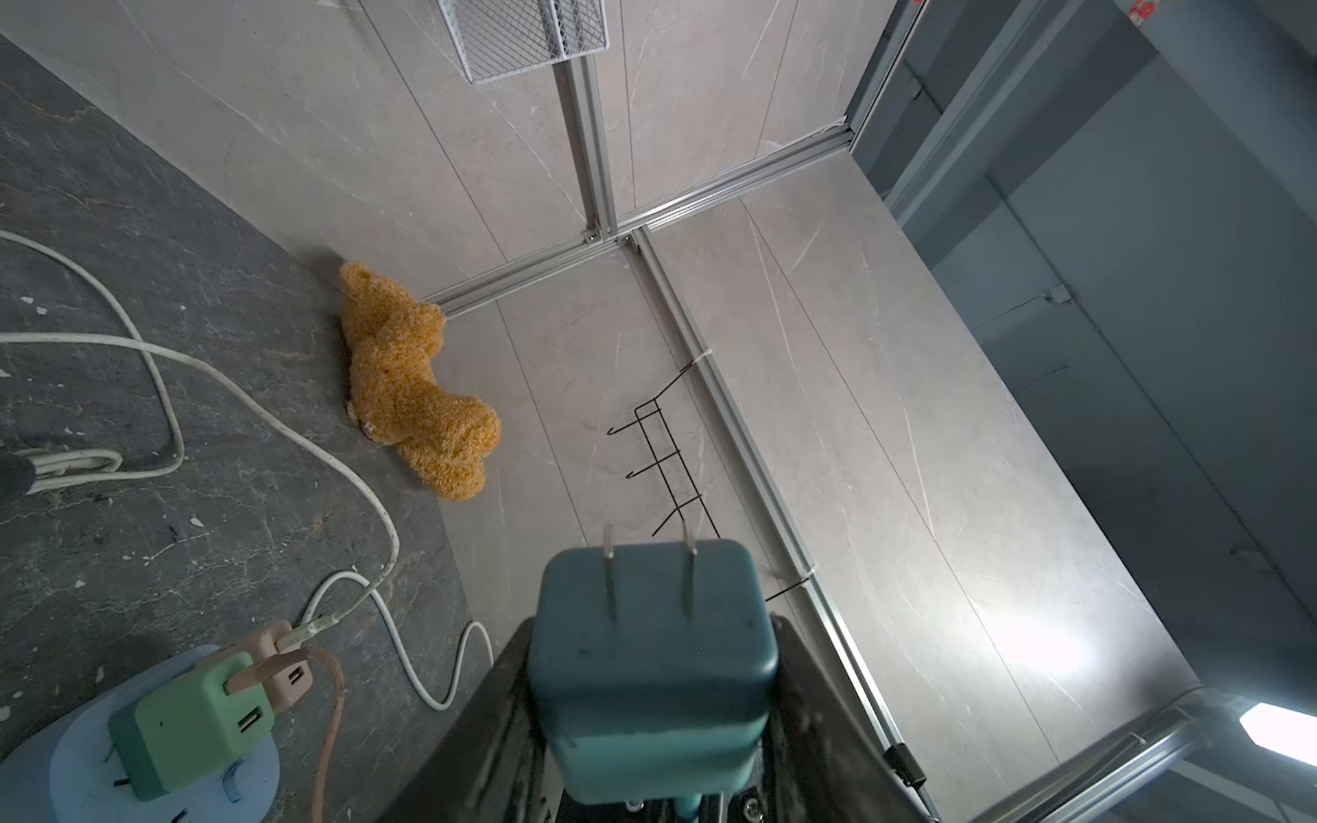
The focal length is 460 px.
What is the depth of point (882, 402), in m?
0.778
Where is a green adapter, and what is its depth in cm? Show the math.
Location: (189, 727)
Edges: (170, 681), (215, 770)
Span in pixels = √((215 - 170)² + (770 - 681)²) = 100 px
Actual span ≈ 4.2 cm
Distance from the camera = focal length · actual span / span in pixels = 460 · 4.2 / 100 = 19.3 cm
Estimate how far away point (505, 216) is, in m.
0.726
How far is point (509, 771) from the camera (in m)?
0.068
